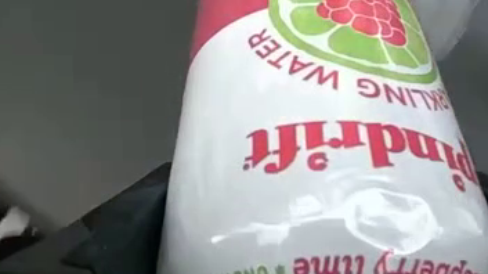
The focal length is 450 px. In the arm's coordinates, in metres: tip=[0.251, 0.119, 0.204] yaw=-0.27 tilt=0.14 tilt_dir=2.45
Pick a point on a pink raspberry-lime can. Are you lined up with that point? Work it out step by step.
Pink raspberry-lime can: pixel (329, 143)
Where the gripper would land: (322, 179)
Error right in the picture ≈ 0.001 m
Error up in the picture ≈ 0.023 m
Picture right, in the arm's axes = (cos(yaw), sin(yaw)) = (cos(-0.27), sin(-0.27)) = (0.964, -0.267)
Picture up, in the arm's axes = (-sin(yaw), cos(yaw)) = (0.267, 0.964)
Move = error right · picture right + error up · picture up = 0.001 · (0.964, -0.267) + 0.023 · (0.267, 0.964) = (0.007, 0.022) m
Target = tip + move = (0.251, 0.119) + (0.007, 0.022) = (0.258, 0.141) m
Distance to move = √(0.007² + 0.022²) = 0.023 m
Lined up (within 0.02 m)? 0.023 ≥ 0.02, so no
